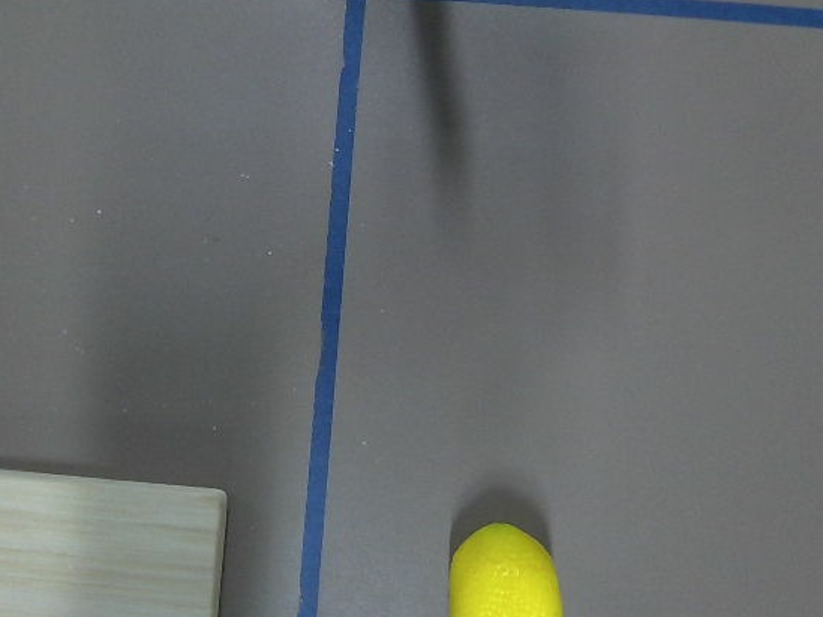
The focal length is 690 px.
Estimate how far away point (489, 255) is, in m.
0.364
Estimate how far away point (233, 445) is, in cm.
36.1
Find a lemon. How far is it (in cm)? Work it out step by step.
Pixel: (504, 583)
Edge pixels: (450, 605), (561, 605)
Size in pixels = 561 - 450 = 111 px
True size: about 5.2 cm
Depth = focal length * true size / size in pixels = 690 * 5.2 / 111 = 32.3 cm
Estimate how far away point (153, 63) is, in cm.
36.7
